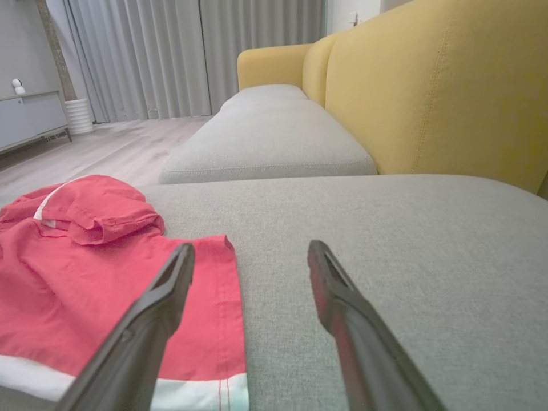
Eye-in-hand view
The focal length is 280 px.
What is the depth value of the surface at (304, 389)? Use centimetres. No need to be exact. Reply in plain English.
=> The distance between the lens and the surface at (304, 389) is 17 centimetres.
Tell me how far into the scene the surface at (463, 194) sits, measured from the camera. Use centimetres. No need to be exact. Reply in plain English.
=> The distance between the lens and the surface at (463, 194) is 41 centimetres.
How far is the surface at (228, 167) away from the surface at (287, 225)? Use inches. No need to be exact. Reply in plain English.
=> A straight line from the surface at (228, 167) to the surface at (287, 225) would be 16 inches long.
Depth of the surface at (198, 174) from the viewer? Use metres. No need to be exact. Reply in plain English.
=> From the lens, the surface at (198, 174) is about 0.69 metres away.
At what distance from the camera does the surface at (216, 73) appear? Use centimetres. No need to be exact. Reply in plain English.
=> Along the camera's viewing axis, the surface at (216, 73) is 366 centimetres out.
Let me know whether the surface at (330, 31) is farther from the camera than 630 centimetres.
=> no
